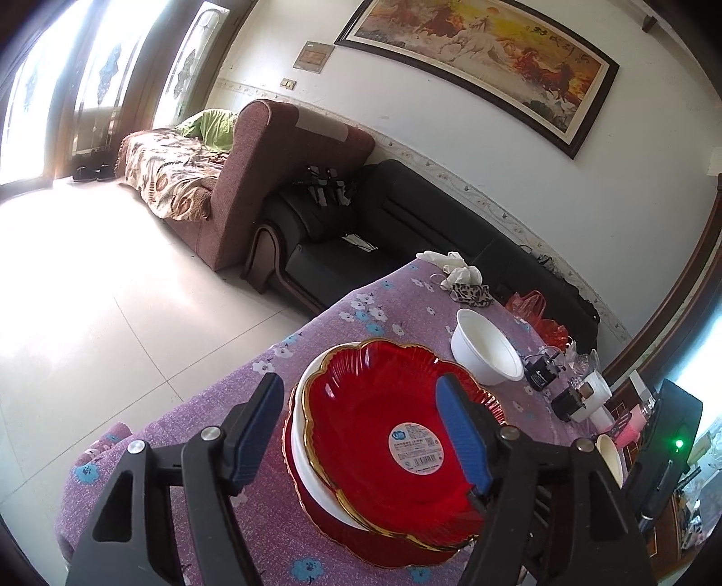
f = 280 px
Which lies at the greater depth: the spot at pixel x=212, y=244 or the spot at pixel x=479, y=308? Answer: spot at pixel x=212, y=244
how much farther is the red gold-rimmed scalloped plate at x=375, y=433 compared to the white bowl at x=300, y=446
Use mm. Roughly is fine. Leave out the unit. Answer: 44
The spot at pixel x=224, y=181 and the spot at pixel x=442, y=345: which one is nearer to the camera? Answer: spot at pixel x=442, y=345
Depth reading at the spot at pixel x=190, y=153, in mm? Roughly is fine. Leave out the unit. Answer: 1435
